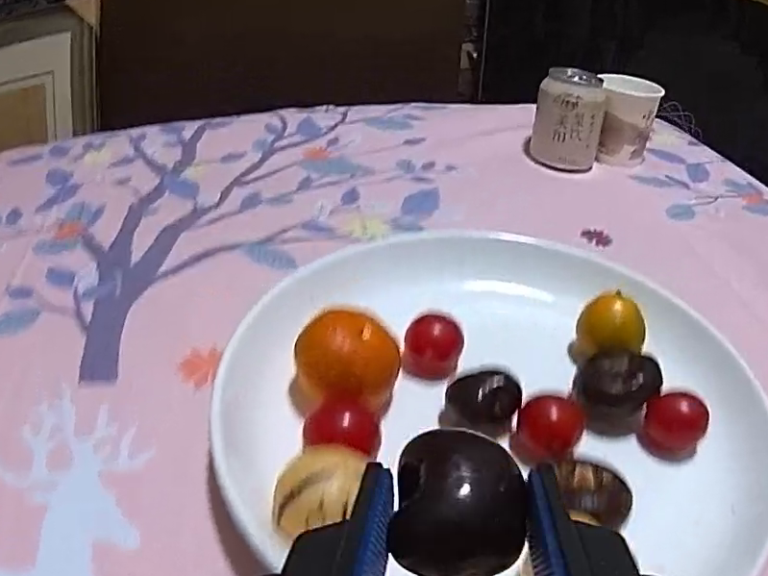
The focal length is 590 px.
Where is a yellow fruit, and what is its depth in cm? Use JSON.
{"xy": [611, 322], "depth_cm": 29.6}
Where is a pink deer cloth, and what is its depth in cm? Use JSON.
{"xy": [12, 473], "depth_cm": 21.3}
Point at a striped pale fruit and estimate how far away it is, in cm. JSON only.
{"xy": [318, 495], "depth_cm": 19.2}
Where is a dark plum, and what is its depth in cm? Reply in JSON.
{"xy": [461, 517], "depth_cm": 10.6}
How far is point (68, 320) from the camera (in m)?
0.299
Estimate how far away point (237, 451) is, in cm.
21.5
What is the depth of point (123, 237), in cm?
37.4
